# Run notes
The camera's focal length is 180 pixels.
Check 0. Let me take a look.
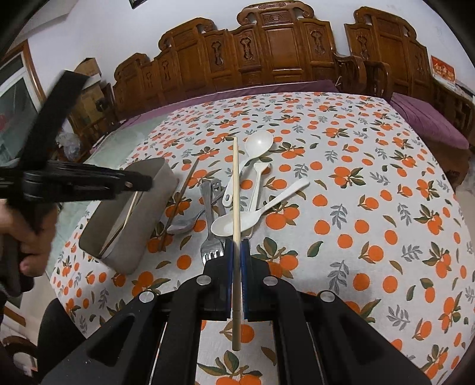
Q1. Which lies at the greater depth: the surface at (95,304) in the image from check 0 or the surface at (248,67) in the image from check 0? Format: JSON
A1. {"answer": "surface at (248,67) in the image from check 0"}

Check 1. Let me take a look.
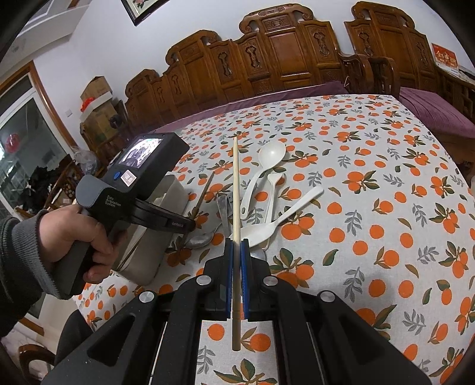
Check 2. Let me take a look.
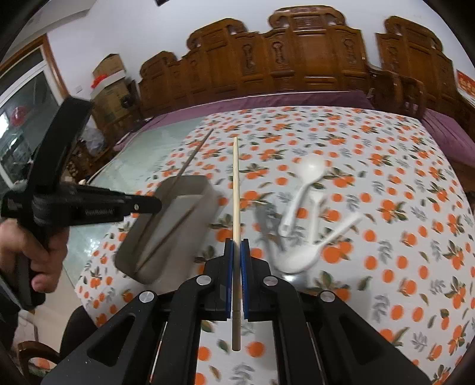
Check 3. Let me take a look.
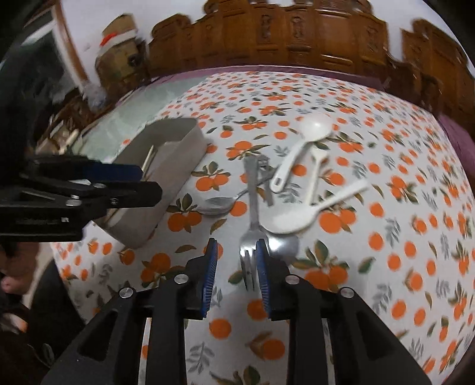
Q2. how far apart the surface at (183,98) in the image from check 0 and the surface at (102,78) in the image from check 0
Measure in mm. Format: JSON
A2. {"answer_mm": 1319}

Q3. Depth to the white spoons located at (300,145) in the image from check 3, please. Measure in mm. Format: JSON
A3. {"answer_mm": 225}

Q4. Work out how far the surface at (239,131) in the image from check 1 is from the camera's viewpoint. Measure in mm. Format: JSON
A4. {"answer_mm": 494}

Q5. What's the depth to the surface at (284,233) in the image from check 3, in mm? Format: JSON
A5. {"answer_mm": 176}

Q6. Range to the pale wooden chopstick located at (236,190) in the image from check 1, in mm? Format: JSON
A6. {"answer_mm": 149}

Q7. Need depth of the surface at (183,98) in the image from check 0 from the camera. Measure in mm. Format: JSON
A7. {"answer_mm": 1298}

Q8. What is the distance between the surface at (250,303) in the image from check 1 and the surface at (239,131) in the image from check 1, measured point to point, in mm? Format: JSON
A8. {"answer_mm": 488}

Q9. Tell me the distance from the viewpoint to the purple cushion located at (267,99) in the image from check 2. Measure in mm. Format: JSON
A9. {"answer_mm": 1009}

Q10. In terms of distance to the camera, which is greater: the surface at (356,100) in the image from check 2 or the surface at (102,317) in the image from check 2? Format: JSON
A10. {"answer": "surface at (356,100) in the image from check 2"}

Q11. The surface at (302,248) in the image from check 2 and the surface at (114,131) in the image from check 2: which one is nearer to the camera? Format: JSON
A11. {"answer": "surface at (302,248) in the image from check 2"}

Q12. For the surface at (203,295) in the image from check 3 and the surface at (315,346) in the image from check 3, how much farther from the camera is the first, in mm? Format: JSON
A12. {"answer_mm": 32}

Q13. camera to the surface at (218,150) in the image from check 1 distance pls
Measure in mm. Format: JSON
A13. {"answer_mm": 459}

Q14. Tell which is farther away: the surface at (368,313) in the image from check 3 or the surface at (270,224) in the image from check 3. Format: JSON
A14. {"answer": "surface at (270,224) in the image from check 3"}

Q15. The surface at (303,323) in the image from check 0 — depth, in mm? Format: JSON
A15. {"answer_mm": 51}

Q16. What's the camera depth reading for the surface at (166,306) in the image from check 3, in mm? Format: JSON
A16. {"answer_mm": 59}

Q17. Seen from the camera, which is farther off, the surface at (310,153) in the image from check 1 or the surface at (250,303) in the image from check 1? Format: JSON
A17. {"answer": "surface at (310,153) in the image from check 1"}

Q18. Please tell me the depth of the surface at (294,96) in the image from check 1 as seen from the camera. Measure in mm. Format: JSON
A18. {"answer_mm": 877}

